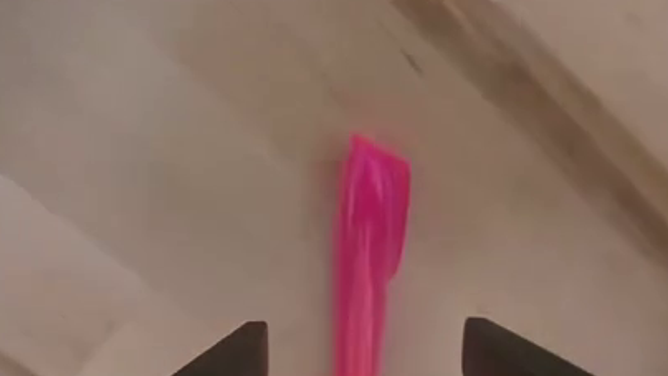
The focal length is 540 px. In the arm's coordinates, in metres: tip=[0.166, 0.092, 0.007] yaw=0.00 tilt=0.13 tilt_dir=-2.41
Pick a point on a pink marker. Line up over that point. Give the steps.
Pink marker: at (369, 287)
Where the gripper would land: (369, 298)
Error right in the image: about 0.000 m
Error up in the image: about 0.003 m
Image right, in the arm's axes = (cos(yaw), sin(yaw)) = (cos(0.00), sin(0.00)) = (1.000, 0.000)
Image up, in the arm's axes = (-sin(yaw), cos(yaw)) = (0.000, 1.000)
Move = error right * image right + error up * image up = 0.000 * (1.000, 0.000) + 0.003 * (0.000, 1.000) = (0.000, 0.003) m
Goal = tip + move = (0.166, 0.092) + (0.000, 0.003) = (0.166, 0.095) m
Length of the move = sqrt(0.000^2 + 0.003^2) = 0.003 m
Lined up before moving (within 0.02 m)? 0.003 < 0.02, so yes
